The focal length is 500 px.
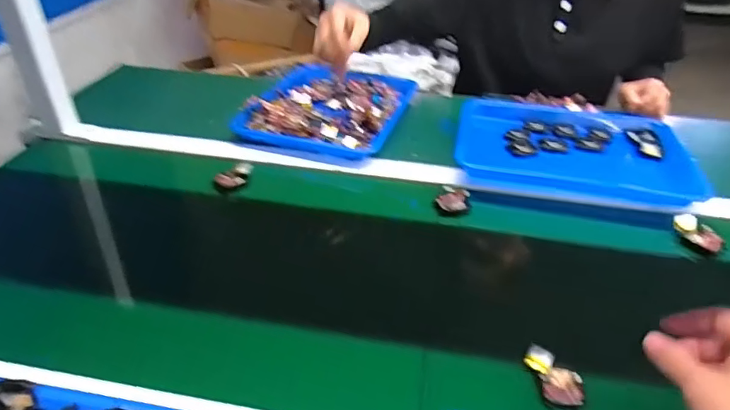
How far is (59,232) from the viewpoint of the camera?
830mm

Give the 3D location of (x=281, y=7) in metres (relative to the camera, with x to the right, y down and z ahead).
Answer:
(-0.315, -0.742, 1.896)

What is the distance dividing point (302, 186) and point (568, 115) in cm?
47.3

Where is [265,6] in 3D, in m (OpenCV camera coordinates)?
(-0.373, -0.744, 1.893)

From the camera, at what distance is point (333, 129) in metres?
0.791

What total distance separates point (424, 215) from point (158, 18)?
160.1 centimetres

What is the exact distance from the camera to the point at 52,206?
810mm

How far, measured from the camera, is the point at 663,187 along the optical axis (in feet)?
2.306

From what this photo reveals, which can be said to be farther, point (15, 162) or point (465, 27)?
point (465, 27)

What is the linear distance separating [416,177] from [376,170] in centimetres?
5.9

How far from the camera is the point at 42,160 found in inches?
30.78

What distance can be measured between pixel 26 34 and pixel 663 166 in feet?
3.015

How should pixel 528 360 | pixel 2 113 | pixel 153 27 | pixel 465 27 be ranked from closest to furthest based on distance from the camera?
pixel 528 360
pixel 465 27
pixel 2 113
pixel 153 27

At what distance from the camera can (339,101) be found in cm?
89.4

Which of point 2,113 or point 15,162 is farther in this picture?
point 2,113

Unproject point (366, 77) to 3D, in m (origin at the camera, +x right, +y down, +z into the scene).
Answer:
(0.002, -0.246, 0.975)

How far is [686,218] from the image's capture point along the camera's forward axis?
2.120 ft

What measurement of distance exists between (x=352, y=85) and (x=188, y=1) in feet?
4.081

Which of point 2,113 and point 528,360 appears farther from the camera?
point 2,113

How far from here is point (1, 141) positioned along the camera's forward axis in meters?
1.440

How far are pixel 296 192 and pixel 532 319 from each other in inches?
24.06

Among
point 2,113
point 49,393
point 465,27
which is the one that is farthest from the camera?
point 2,113

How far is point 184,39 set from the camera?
6.357 ft
